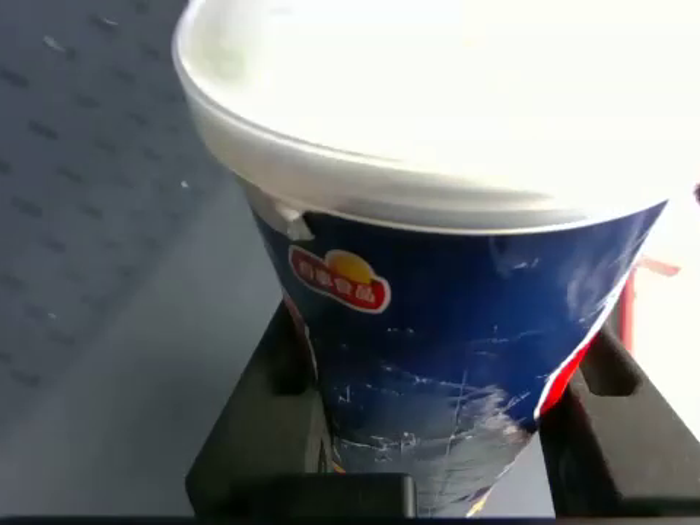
The spot at [241, 315] is how far from the camera? -> 0.292 meters.
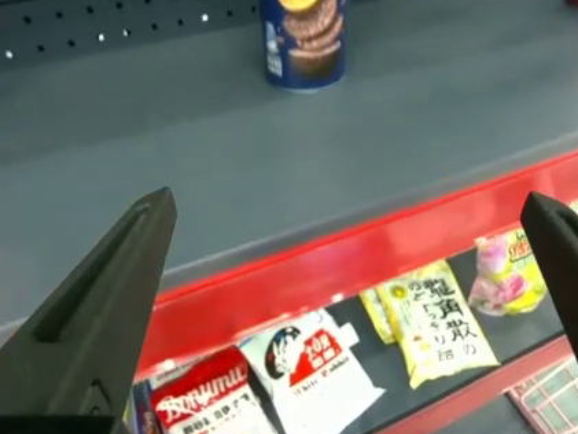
The spot at [356, 339] is how far from the camera? -> 0.639 meters.
